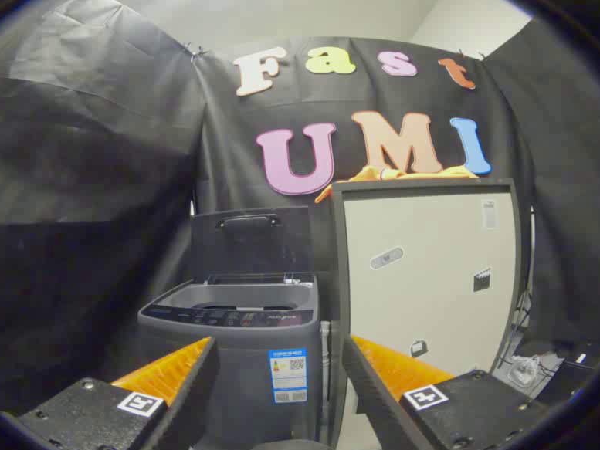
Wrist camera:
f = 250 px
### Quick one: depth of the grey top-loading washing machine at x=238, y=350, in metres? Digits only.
0.347

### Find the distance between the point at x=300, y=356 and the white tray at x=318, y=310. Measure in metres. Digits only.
White tray not visible

